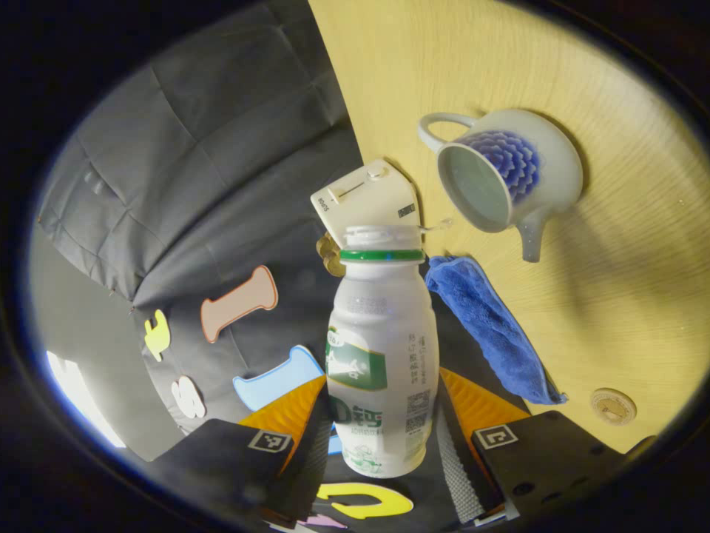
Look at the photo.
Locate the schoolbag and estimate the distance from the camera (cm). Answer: not visible
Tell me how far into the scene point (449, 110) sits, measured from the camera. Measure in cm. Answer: 16 centimetres
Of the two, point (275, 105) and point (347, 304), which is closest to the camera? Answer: point (347, 304)
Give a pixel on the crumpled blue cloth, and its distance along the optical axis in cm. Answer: (493, 333), 33 centimetres
